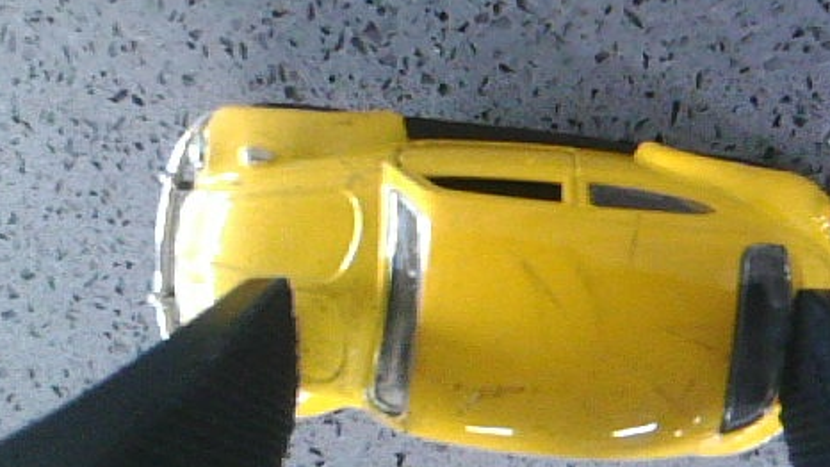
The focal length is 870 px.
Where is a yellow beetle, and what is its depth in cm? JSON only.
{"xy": [538, 293], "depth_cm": 11.6}
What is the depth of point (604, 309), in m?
0.116
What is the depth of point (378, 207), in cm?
12.0
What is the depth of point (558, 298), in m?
0.116
